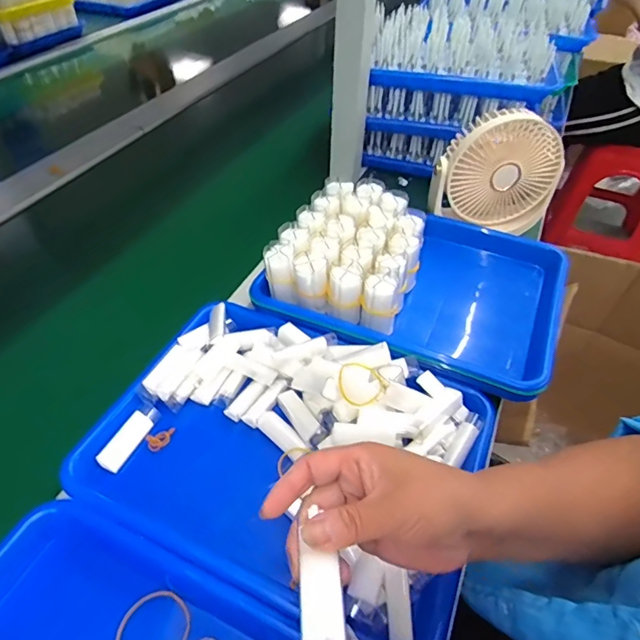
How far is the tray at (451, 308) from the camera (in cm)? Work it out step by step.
Edge pixels: (252, 282), (552, 373)
True size: about 37.0 cm
Size in pixels = sqrt((552 - 252)^2 + (373 - 282)^2) = 313 px
Focal length: about 460 px
Depth = focal length * true size / size in pixels = 460 * 37.0 / 313 = 54.4 cm
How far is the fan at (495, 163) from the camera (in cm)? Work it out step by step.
Edge pixels: (433, 170), (563, 169)
True size: about 17.0 cm
Size in pixels = sqrt((563 - 433)^2 + (170 - 169)^2) = 130 px
Depth = focal length * true size / size in pixels = 460 * 17.0 / 130 = 60.2 cm
